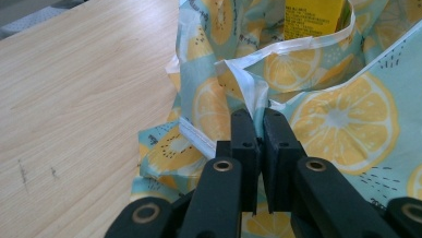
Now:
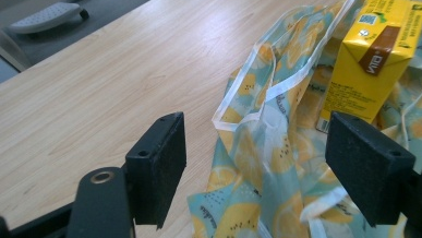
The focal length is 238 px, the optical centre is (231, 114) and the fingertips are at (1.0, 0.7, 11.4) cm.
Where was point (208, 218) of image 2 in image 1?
[154, 143]
